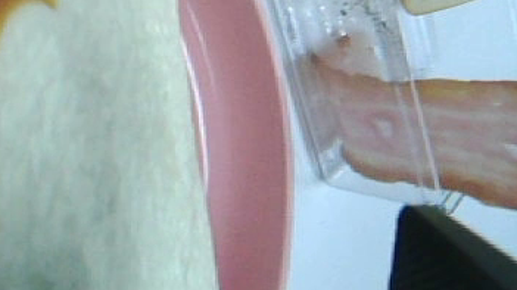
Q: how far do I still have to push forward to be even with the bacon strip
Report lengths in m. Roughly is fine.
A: 0.11 m
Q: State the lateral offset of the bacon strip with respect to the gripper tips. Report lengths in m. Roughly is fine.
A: 0.11 m to the right
